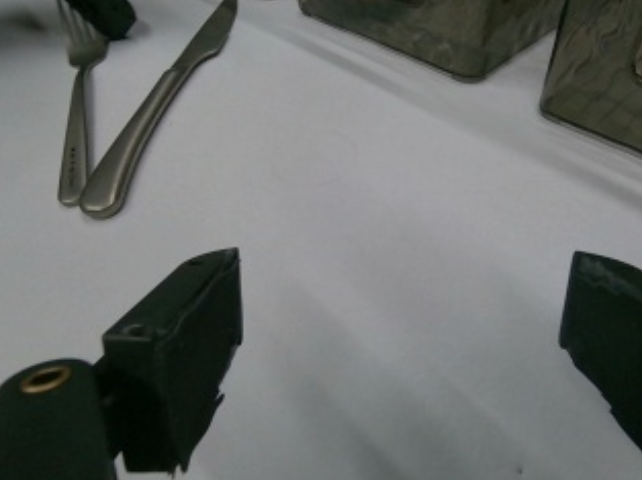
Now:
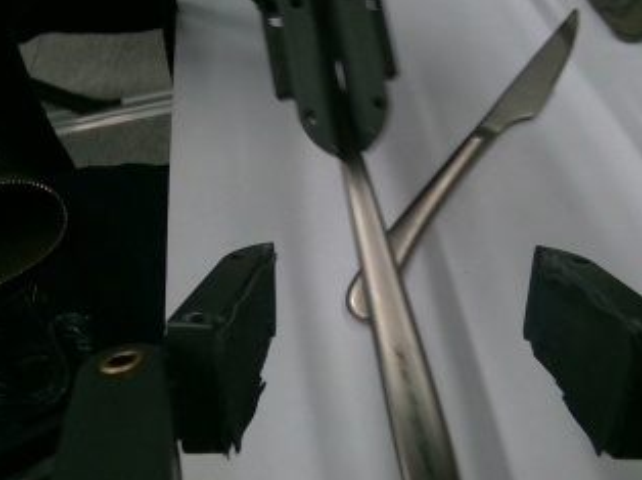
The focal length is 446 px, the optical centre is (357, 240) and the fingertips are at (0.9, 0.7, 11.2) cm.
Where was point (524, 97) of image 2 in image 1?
[207, 42]
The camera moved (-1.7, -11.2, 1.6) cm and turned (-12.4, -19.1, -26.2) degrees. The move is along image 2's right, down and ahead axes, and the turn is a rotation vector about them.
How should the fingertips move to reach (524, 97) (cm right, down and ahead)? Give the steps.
In image 1: (207, 42)
Lens distortion: small
With the camera's turn undone = (207, 42) rotated by (12.4, 19.1, 26.2) degrees = (484, -98)
Shift in y = -98 - 97 = -195 px
Pixels from centre = -98 - 240 = -338 px
Depth = (focal length * move down - pixels from centre * move ahead) / shift = (446 * (-11.2) - (-338) * 1.6) / (-195) = (-4995.2 - (-540.8)) / (-195) = -4454.4 / (-195) = 22.8 cm
Right of the camera = (x - centre x) * depth / focal length = (524 - 357) * 22.8 / 446 = 8.5 cm
Down from the camera = (y - centre y) * depth / focal length = (97 - 240) * 22.8 / 446 = -7.3 cm
From the fingertips = (right, down, depth) - fingertips = (8.5, -7.3, 22.8) - (0.9, 0.7, 11.2) = (7.6, -8.0, 11.6) cm
If I closed now, would that point be between the fingertips? no
